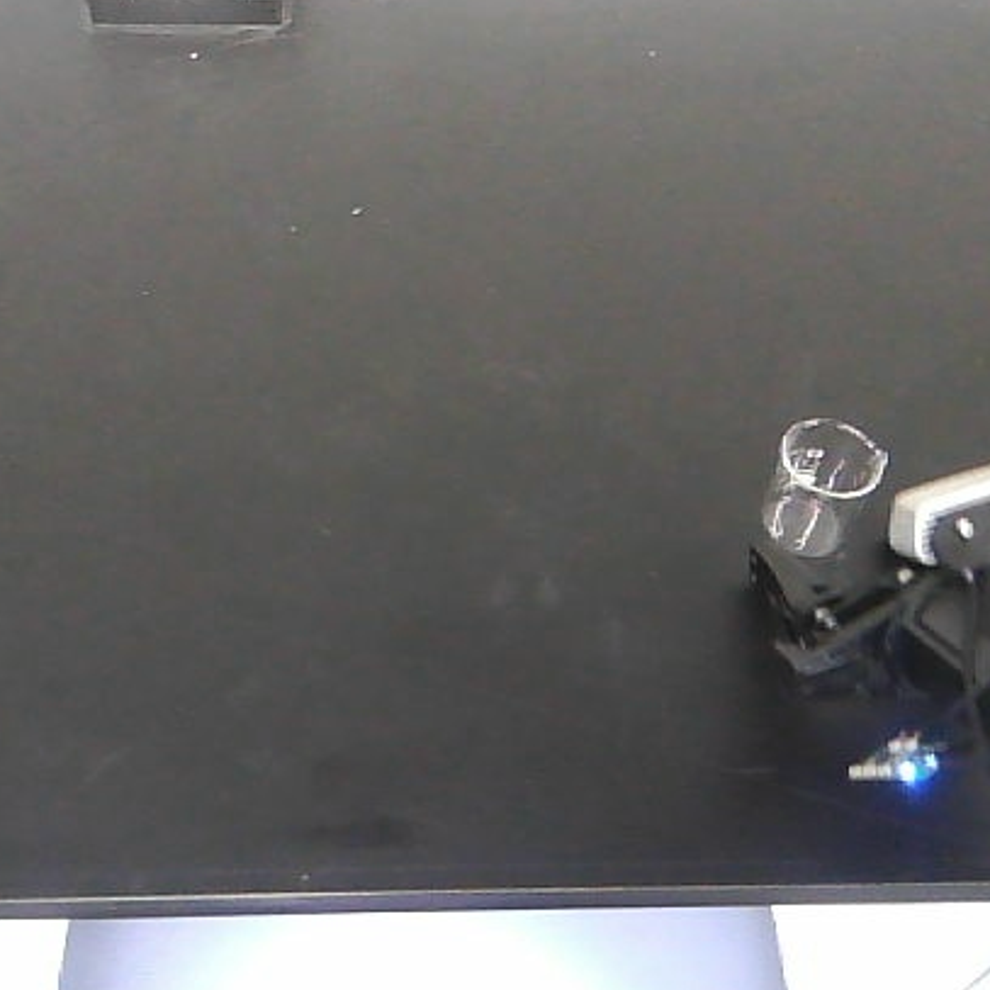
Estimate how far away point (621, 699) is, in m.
0.562
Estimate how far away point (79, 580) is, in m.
0.603
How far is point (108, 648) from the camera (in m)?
0.580
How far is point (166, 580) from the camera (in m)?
0.602
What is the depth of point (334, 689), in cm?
56.6
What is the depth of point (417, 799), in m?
0.534
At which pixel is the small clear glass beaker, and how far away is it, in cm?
(825, 465), 61.7 cm
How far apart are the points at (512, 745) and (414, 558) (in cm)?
11.4
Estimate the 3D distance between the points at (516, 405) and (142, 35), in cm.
46.6
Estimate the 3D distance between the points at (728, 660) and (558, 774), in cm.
10.5
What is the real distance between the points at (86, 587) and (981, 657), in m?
0.411
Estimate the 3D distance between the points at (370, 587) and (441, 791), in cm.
11.1
